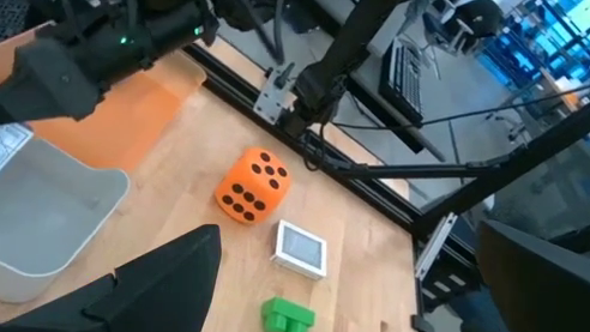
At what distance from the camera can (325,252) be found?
617 millimetres

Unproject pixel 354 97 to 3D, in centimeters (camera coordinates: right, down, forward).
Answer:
(15.9, -18.2, 103.3)

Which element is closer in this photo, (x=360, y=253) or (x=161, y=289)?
(x=161, y=289)

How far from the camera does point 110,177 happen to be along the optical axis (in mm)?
409

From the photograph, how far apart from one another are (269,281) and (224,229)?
0.10m

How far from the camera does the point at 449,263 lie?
2.876 feet

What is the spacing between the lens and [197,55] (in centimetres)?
72.3

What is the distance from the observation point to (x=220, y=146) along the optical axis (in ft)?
2.10

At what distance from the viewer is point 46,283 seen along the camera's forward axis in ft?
1.09

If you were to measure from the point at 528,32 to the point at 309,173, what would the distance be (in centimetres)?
467.0

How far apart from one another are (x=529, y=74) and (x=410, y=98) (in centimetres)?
417.0

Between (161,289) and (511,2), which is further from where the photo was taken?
(511,2)

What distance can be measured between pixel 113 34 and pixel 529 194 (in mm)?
1763

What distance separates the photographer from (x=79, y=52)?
0.31m

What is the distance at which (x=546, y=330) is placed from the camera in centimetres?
7.7

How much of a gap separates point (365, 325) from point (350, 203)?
24.7 cm

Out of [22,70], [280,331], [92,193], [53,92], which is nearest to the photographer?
[53,92]

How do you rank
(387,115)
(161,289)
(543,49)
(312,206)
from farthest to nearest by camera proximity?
(543,49) > (387,115) > (312,206) > (161,289)

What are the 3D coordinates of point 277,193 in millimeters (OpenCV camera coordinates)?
(-23, 38, 534)

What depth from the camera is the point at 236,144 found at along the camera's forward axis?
2.191 ft

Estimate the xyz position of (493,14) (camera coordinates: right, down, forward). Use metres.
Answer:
(2.142, -1.632, 4.086)

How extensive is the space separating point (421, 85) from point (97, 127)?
0.95 metres

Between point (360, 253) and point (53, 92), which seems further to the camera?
point (360, 253)
